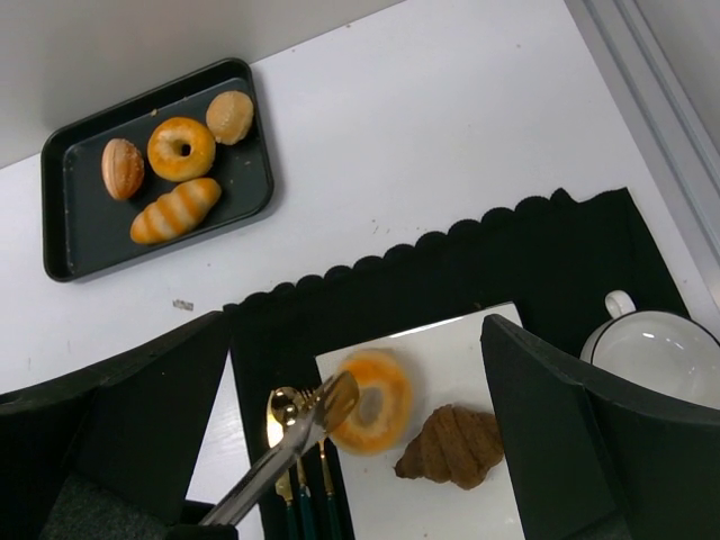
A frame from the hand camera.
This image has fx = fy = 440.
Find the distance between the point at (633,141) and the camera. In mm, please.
467 mm

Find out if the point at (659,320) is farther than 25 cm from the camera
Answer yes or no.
Yes

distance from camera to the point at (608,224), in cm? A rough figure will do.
45 cm

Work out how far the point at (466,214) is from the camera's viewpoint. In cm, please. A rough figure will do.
49 cm

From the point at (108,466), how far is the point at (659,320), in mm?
424 mm

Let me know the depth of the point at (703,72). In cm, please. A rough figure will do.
47 cm

